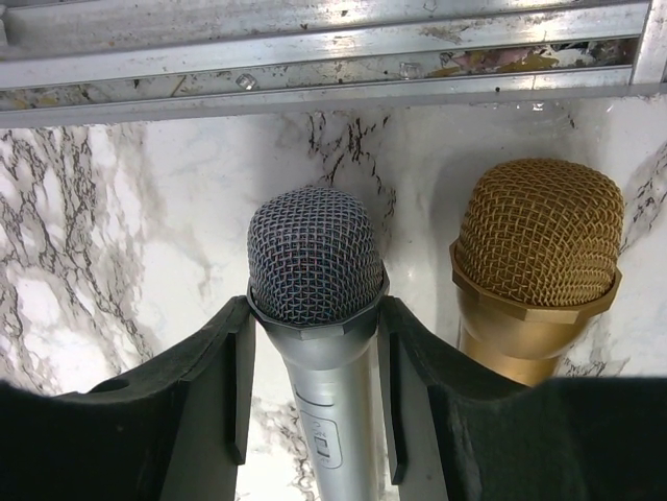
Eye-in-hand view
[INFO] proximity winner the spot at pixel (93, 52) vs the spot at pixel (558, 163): the spot at pixel (558, 163)
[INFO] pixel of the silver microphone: (313, 245)
